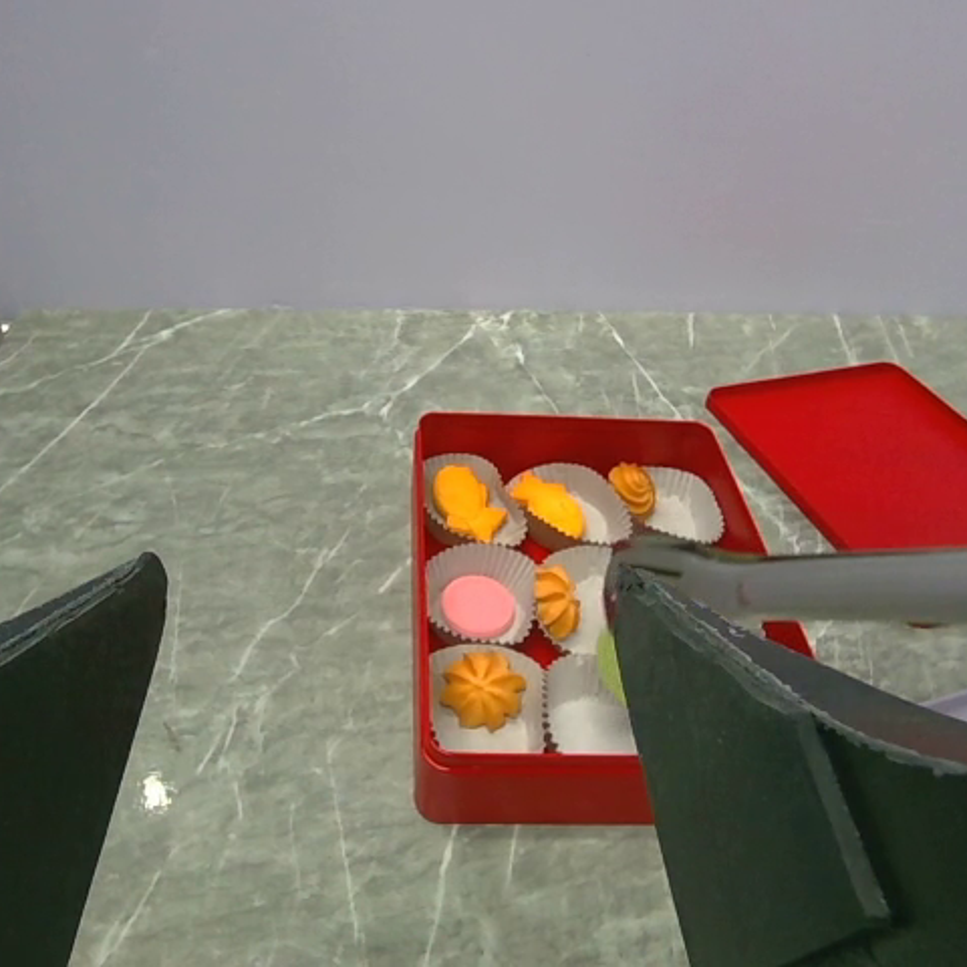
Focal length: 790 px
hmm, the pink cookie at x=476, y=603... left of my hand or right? right
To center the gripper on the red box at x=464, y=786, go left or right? right
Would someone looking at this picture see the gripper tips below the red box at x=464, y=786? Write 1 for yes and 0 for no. 0
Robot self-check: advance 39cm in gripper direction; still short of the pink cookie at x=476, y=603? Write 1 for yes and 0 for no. 0
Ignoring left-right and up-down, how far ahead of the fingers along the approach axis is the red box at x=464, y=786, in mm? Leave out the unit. 42
